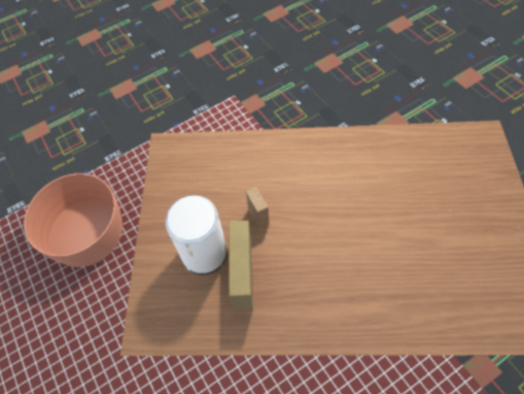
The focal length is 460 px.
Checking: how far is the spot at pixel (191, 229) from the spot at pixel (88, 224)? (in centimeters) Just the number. 23
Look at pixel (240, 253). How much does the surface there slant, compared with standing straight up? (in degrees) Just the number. 90
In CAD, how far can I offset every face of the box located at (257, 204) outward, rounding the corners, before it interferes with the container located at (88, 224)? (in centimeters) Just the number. 19
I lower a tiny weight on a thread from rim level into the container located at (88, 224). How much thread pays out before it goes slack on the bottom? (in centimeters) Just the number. 6
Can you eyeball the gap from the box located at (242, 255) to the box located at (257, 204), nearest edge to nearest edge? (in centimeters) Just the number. 2
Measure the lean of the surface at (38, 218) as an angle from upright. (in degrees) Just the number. 7
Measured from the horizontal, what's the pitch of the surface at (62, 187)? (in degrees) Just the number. 85
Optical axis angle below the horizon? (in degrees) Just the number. 61
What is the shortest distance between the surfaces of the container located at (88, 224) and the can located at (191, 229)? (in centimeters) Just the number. 9
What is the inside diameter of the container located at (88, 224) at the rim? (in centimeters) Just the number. 13
